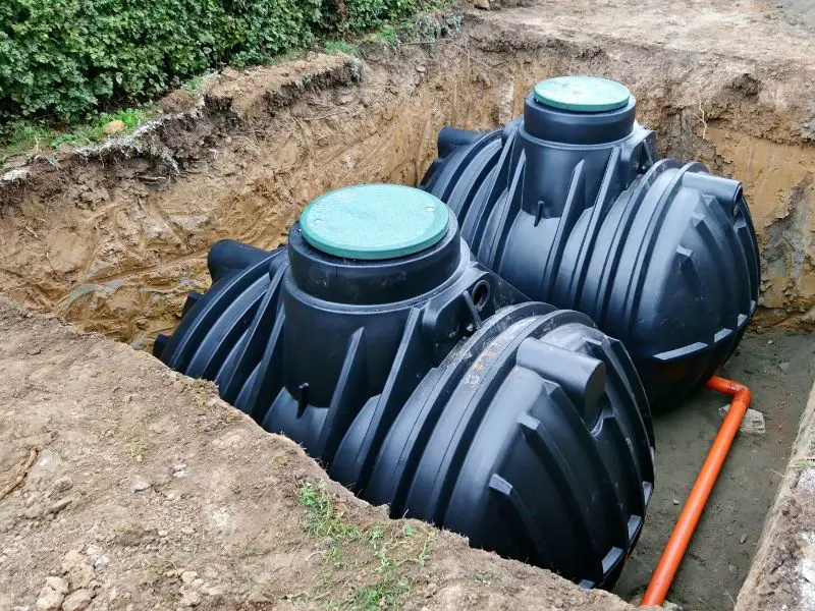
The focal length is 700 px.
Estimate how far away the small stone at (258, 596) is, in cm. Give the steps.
Endpoints: (246, 600), (270, 599)
Actual size: about 6.2 cm
Size in the image = sqrt((270 - 246)^2 + (600 - 599)^2) = 24 px
Depth = focal length * actual size / size in the image = 700 * 6.2 / 24 = 180.8 cm
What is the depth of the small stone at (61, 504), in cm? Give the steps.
Endpoints: (47, 512), (72, 499)
Actual size: about 8.2 cm
Size in the image = sqrt((72 - 47)^2 + (512 - 499)^2) = 28 px
Depth = focal length * actual size / size in the image = 700 * 8.2 / 28 = 205.0 cm
